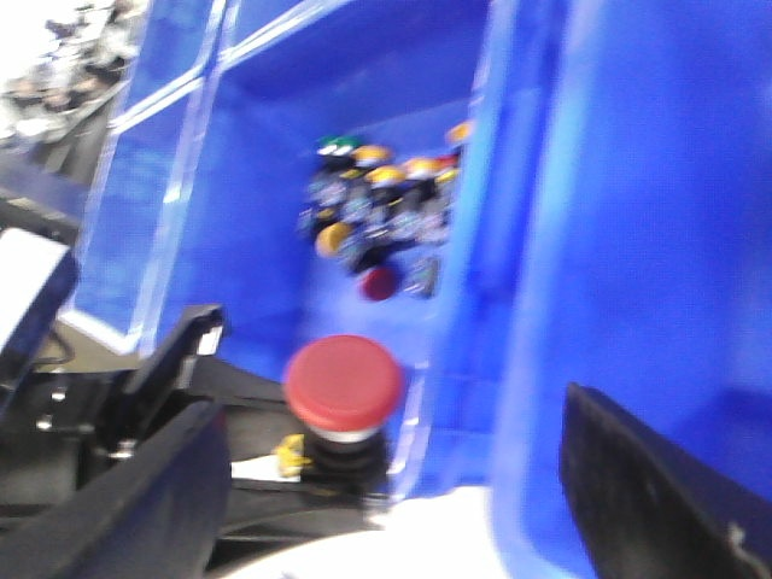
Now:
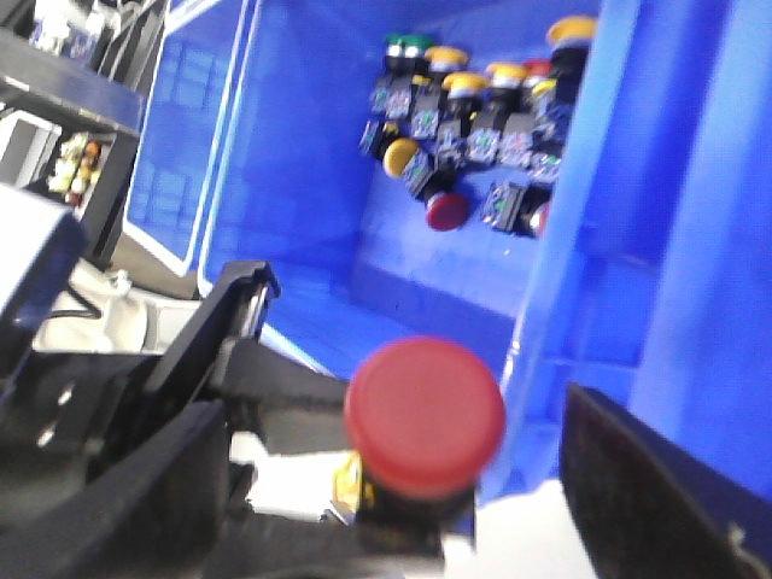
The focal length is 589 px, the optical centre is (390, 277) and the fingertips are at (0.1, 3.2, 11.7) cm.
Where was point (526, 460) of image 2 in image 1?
[437, 464]
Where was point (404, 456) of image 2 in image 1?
[326, 410]
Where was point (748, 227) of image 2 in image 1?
[574, 258]
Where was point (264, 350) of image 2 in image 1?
[221, 364]
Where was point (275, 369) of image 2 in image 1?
[230, 378]
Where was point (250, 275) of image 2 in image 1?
[208, 314]
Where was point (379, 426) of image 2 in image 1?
[308, 392]
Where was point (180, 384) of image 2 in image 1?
[150, 391]
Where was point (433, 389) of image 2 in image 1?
[348, 367]
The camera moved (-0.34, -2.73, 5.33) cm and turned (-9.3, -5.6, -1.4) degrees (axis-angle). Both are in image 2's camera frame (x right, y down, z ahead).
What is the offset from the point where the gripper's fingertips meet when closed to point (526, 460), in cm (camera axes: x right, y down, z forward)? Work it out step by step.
Same point in image 1: (437, 464)
Lens distortion: small
Without the rotation = (437, 464) rotated by (9.3, 5.6, 1.4) degrees = (489, 366)
Parallax in y = 366 - 460 = -94 px
Pixels from centre = 366 - 277 = 89 px
Depth = (focal length * move down - pixels from centre * move ahead) / parallax = (589 * (-2.73) - 89 * 5.33) / (-94) = (-1607.97 - 474.37) / (-94) = -2082.34 / (-94) = 22.2 cm
Right of the camera = (x - centre x) * depth / focal length = (526 - 390) * 22.2 / 589 = 5.1 cm
Down from the camera = (y - centre y) * depth / focal length = (460 - 277) * 22.2 / 589 = 6.9 cm
Offset = (right, down, depth) - fingertips = (5.1, 6.9, 22.2) - (0.1, 3.2, 11.7) = (5.0, 3.7, 10.5) cm
Between the fingers? no
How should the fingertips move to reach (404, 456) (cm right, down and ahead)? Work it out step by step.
Same point in image 1: (326, 410)
Lens distortion: small
Without the rotation = (326, 410) rotated by (9.3, 5.6, 1.4) degrees = (383, 311)
Parallax in y = 311 - 456 = -145 px
Pixels from centre = 311 - 277 = 34 px
Depth = (focal length * move down - pixels from centre * move ahead) / parallax = (589 * (-2.73) - 34 * 5.33) / (-145) = (-1607.97 - 181.22) / (-145) = -1789.19 / (-145) = 12.3 cm
Right of the camera = (x - centre x) * depth / focal length = (404 - 390) * 12.3 / 589 = 0.3 cm
Down from the camera = (y - centre y) * depth / focal length = (456 - 277) * 12.3 / 589 = 3.7 cm
Offset = (right, down, depth) - fingertips = (0.3, 3.7, 12.3) - (0.1, 3.2, 11.7) = (0.2, 0.5, 0.6) cm
Between the fingers? yes
